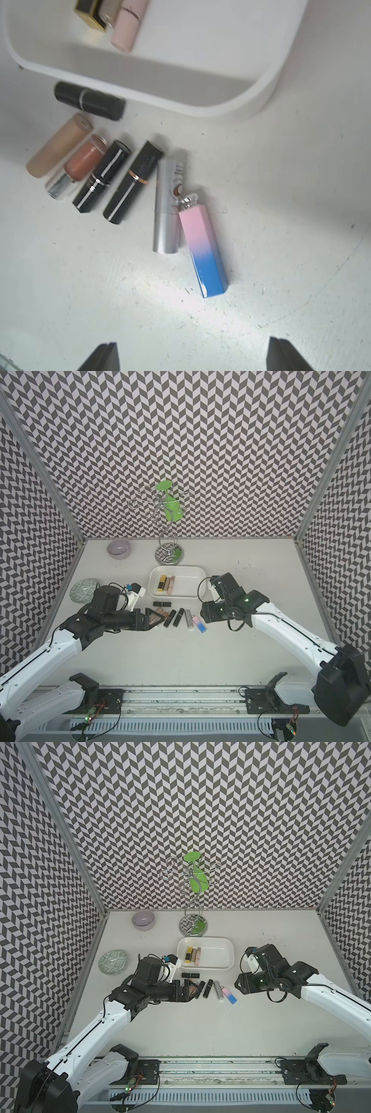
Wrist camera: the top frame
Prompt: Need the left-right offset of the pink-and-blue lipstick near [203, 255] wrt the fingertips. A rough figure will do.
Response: Right 2 centimetres

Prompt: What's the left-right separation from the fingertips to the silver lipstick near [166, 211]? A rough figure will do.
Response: Left 1 centimetre

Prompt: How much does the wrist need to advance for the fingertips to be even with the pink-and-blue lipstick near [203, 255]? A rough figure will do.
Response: 11 centimetres

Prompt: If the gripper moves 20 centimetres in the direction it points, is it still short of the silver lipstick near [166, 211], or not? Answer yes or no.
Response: No

